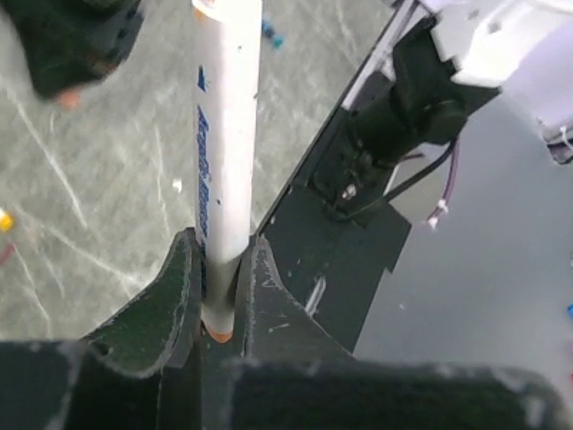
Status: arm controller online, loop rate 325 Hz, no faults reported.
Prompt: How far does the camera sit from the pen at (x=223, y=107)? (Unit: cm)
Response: 10 cm

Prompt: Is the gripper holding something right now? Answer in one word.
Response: Yes

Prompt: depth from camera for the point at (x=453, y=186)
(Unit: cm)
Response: 63 cm

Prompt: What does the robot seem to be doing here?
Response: Holding or moving a white marker-like object

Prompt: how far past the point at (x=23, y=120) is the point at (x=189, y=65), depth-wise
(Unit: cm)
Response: 10 cm

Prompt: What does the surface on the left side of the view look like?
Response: It is a grey-green surface with pale, marble-like veins.

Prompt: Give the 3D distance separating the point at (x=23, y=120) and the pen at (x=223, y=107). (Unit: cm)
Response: 34 cm

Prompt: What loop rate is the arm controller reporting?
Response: The arm controller is reporting a loop rate of 325 Hz.

